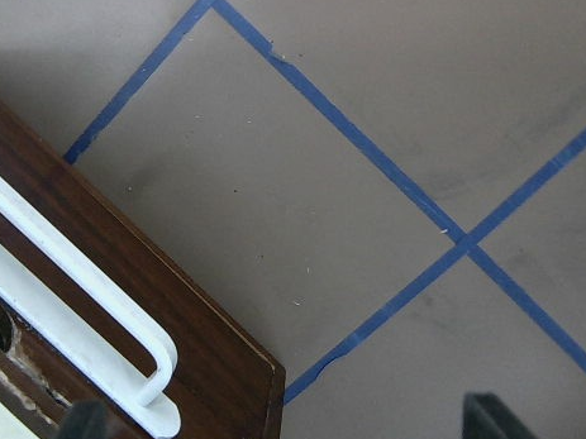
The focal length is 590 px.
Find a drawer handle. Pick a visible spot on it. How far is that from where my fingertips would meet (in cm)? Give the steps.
Where the fingertips would meet: pixel (280, 408), depth ≈ 16.0 cm
Drawer handle: pixel (139, 396), depth ≈ 27.8 cm
Ahead = object depth − fingertip depth = 27.8 − 16.0 = 11.8 cm
Right of the fingertips ≈ -5.8 cm
Down from the fingertips ≈ 3.7 cm
Total distance = √(ahead² + right² + down²) = √(11.8² + (-5.8)² + 3.7²) = 13.7 cm
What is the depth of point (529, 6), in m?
0.37
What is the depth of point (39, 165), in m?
0.40
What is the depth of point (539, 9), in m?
0.37
